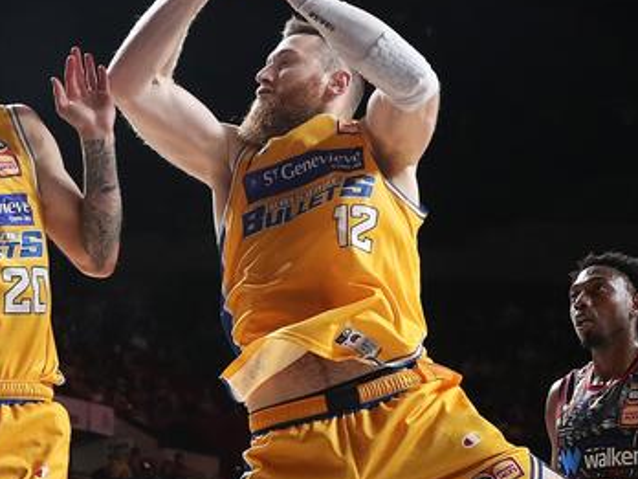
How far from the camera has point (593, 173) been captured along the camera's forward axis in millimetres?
27199

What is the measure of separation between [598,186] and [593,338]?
23486 millimetres

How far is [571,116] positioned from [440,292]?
6540 mm

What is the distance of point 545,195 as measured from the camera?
91.6 feet

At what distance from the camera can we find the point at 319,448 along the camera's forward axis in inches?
163

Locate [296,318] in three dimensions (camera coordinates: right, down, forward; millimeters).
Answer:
(-63, 217, 4376)

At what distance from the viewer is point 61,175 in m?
4.98

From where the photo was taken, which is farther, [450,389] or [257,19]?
[257,19]

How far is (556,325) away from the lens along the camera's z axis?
28241 millimetres

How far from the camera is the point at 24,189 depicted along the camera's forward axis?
16.0ft

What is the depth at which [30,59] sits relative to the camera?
64.2ft

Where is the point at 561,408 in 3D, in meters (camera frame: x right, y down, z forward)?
(0.87, 0.60, 5.72)

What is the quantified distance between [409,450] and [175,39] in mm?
1459

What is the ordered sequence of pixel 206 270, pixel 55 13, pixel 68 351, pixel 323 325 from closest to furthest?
pixel 323 325
pixel 55 13
pixel 68 351
pixel 206 270

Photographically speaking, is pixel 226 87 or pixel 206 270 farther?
pixel 206 270

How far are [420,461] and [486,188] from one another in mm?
22953

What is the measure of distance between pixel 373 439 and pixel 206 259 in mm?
23376

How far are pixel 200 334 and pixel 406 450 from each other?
75.0 ft

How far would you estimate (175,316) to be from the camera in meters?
27.2

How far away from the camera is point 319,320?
4.20 meters

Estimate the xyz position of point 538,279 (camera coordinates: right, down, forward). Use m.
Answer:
(4.05, 0.75, 29.58)

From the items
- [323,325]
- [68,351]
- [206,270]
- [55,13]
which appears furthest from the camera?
[206,270]

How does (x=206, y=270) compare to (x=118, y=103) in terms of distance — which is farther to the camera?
(x=206, y=270)
